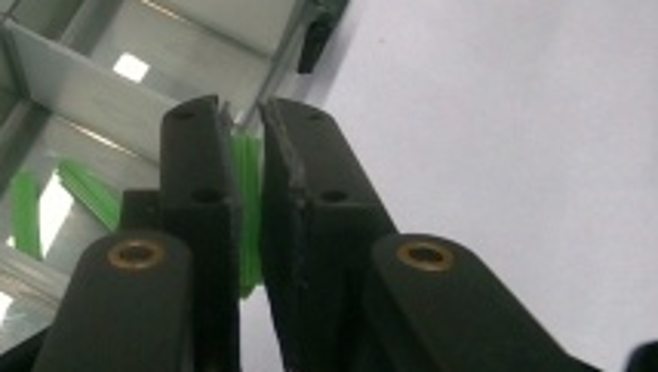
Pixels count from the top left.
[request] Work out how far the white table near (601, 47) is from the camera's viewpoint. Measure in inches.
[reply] roughly 10.0 in
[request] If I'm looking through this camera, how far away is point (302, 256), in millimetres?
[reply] roughly 88 mm
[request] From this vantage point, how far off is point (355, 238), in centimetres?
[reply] roughly 8.7 cm
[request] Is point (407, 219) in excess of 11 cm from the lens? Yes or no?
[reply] yes
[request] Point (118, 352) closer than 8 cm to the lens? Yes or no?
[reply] yes
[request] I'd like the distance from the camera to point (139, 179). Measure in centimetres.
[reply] roughly 18.7 cm
